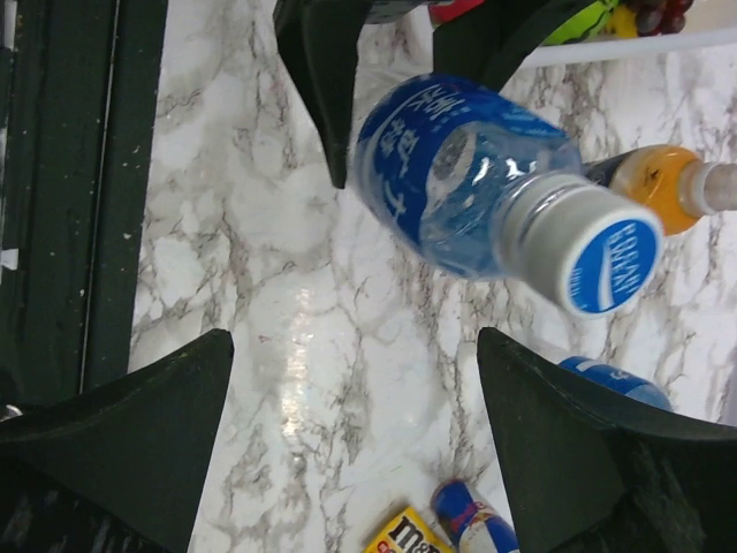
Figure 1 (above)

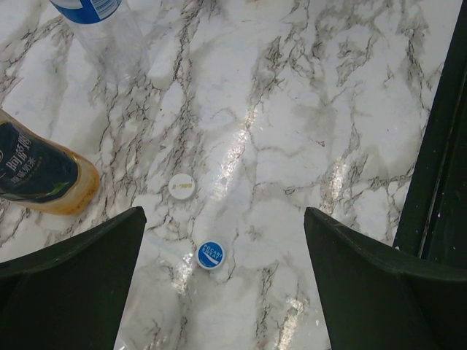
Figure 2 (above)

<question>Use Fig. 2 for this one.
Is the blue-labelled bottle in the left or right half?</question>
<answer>left</answer>
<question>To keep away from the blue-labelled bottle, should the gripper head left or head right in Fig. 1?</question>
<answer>left</answer>
